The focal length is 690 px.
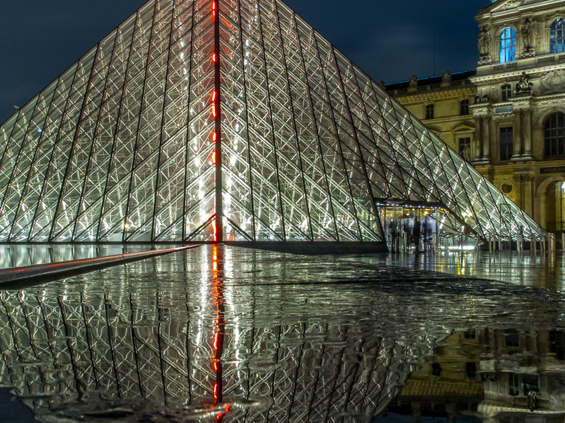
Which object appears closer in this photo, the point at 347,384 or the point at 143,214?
the point at 347,384

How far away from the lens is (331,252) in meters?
19.6

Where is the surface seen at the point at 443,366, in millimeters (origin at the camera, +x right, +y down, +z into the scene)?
(630, 609, 2720)

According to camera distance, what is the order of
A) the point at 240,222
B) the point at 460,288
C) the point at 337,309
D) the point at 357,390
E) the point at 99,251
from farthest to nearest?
the point at 240,222, the point at 99,251, the point at 460,288, the point at 337,309, the point at 357,390

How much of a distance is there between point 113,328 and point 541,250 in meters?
24.6

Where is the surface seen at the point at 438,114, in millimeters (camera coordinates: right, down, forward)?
(11972, -7481, 53838)

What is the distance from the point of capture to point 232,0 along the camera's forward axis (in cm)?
2548

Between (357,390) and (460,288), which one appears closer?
(357,390)

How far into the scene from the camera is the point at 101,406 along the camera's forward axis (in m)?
1.97

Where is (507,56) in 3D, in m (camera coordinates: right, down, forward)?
(14.84, -10.20, 46.53)

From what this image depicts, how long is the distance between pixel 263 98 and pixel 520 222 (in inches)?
514

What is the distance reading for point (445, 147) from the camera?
28503 mm

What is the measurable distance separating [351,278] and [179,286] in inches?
92.5

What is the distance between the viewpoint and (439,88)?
53.4m

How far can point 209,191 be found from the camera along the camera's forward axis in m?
21.4

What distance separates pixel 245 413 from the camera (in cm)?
190

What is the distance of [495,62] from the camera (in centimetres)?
4679

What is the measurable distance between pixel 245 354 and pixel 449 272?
307 inches

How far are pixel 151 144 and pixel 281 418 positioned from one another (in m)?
22.4

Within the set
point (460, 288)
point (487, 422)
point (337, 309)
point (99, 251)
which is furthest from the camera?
point (99, 251)

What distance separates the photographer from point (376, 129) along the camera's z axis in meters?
26.3

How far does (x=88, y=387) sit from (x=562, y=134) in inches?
1840
